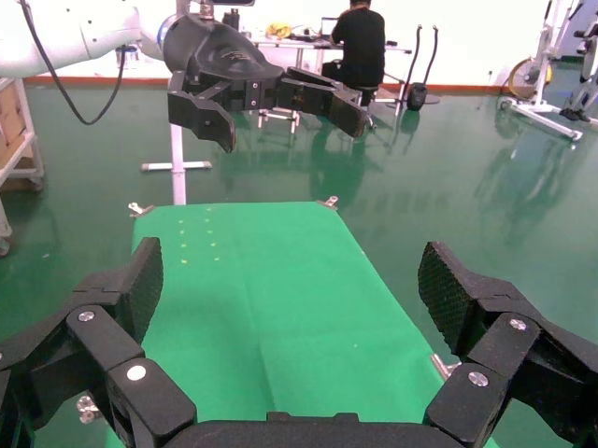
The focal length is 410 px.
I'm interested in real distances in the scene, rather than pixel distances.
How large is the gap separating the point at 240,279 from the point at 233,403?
330mm

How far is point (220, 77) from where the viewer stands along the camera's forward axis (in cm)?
33.9

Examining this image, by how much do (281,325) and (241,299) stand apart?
0.12 metres

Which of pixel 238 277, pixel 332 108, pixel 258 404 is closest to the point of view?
pixel 332 108

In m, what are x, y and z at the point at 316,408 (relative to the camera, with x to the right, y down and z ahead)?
(0.028, 0.313, 0.690)

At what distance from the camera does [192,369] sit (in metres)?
0.74

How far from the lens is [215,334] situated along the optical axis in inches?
32.08

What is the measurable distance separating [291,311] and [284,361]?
136mm

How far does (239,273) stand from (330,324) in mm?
262

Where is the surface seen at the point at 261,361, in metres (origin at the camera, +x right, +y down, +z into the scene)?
(-0.073, 0.262, 0.766)

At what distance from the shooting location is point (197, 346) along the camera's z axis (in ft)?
2.58

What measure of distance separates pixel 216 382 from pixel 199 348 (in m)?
0.09

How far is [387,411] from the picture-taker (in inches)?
27.16

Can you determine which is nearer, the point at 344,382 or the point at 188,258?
the point at 344,382

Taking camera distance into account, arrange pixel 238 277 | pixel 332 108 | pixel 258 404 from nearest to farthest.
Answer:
1. pixel 332 108
2. pixel 258 404
3. pixel 238 277

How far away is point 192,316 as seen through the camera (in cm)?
85.6

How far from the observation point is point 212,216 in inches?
46.87

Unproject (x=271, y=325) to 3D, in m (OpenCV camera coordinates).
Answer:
(-0.059, 0.212, 0.846)

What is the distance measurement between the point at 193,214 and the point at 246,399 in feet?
2.10

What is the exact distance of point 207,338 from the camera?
2.649 ft

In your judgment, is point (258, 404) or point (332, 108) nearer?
point (332, 108)

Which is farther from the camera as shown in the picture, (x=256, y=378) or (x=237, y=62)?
(x=256, y=378)

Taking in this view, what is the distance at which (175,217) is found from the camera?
1188 mm
